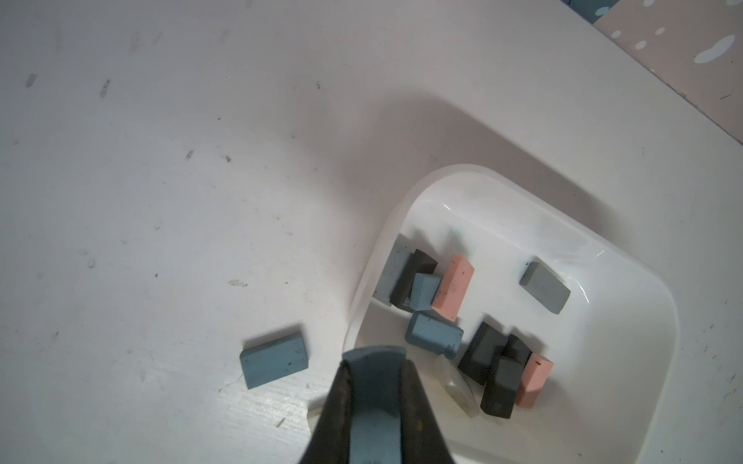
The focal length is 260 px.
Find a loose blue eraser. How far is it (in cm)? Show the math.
Position in the image: (275, 361)
Endpoints: (243, 370), (305, 350)
Apparent size = sqrt((305 - 243)**2 + (370 - 350)**2) = 65 px
Real size ~ 4.5 cm
Depth = focal length * real size / apparent size = 260 * 4.5 / 65 = 18.0 cm
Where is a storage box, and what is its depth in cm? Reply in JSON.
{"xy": [602, 382], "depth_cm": 22.3}
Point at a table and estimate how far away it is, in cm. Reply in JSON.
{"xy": [161, 201], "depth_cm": 18.2}
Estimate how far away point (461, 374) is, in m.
0.229
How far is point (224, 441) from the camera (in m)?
0.193
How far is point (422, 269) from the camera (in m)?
0.203
